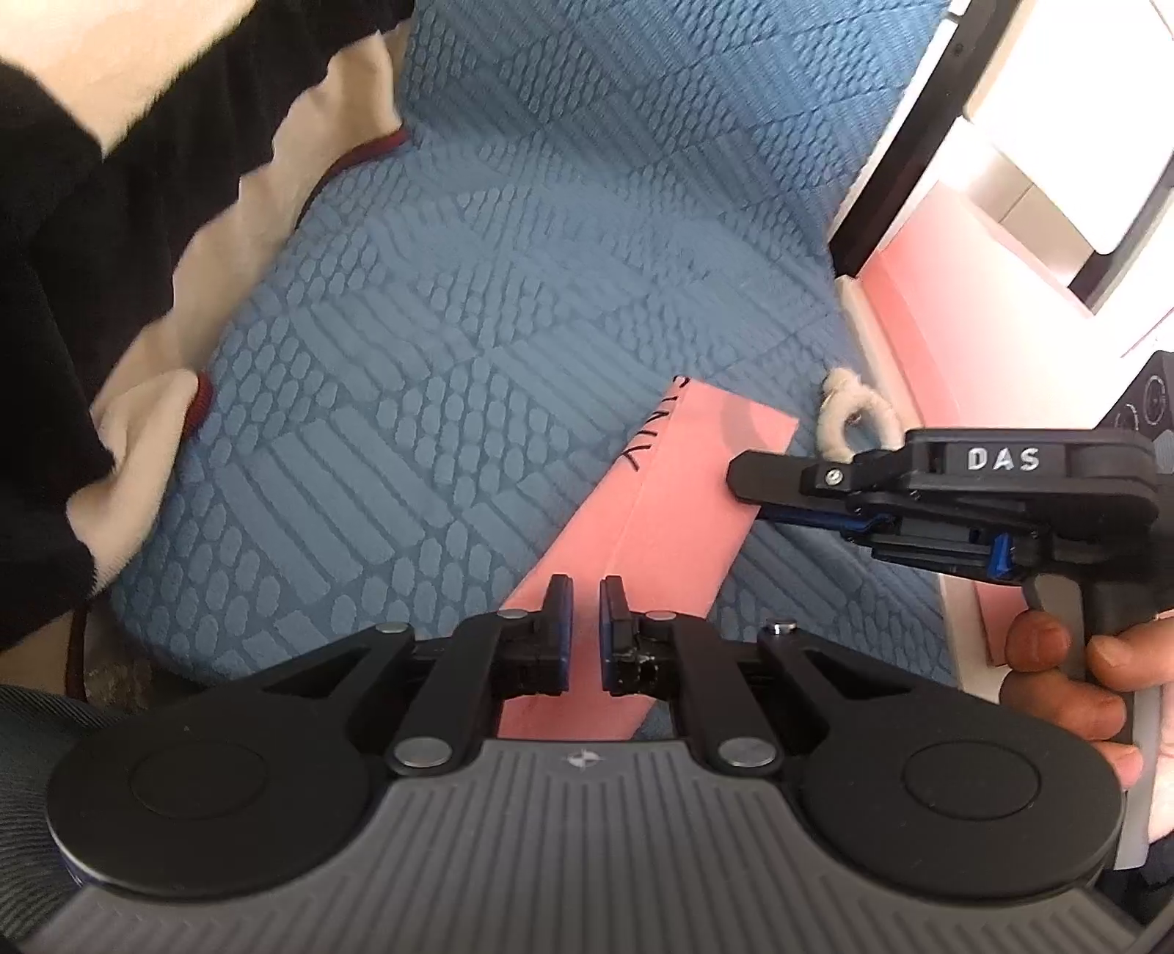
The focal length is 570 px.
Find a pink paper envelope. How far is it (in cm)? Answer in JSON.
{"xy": [662, 521], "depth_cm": 19.3}
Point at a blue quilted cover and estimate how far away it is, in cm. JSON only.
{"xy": [617, 190], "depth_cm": 36.2}
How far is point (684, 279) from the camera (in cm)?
32.9
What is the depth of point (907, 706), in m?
0.063
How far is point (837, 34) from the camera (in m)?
0.297
